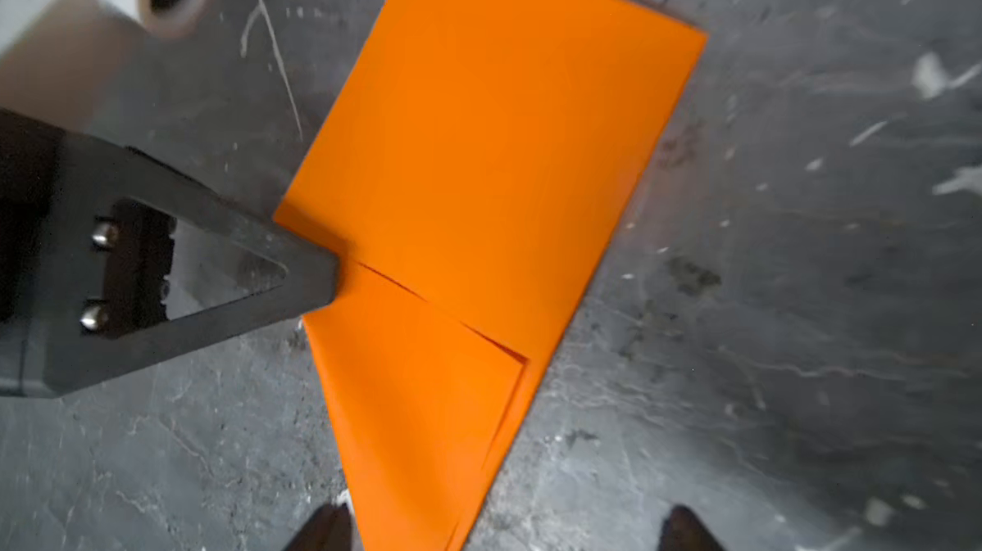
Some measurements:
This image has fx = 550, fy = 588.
am I lined up on the orange sheet seen at column 481, row 151 to within 1 centimeter
Return a boolean.

False

If I wanted my jaws lined up with the pale forked scratch seen at column 256, row 11, how far would I slide sideways? Measure in cm.

10.5 centimeters to the left.

Estimate depth: the orange sheet seen at column 481, row 151. Measure in cm.

17.3 centimeters.

Tell me the up/down offset of the pale forked scratch seen at column 256, row 11 relative to the end effector's line of sight in the wrist image. Measure in cm.

5.4 centimeters up.

